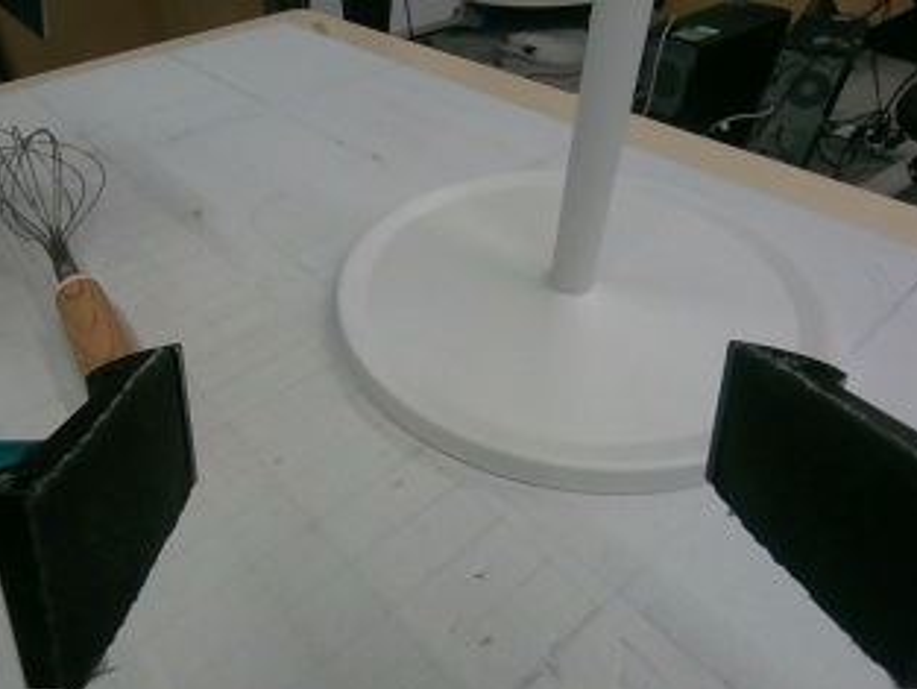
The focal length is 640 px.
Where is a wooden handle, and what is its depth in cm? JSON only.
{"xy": [98, 332], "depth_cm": 25.7}
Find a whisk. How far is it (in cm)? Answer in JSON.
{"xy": [45, 177], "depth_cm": 41.2}
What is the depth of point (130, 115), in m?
0.482
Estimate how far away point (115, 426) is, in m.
0.077
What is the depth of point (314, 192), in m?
0.379
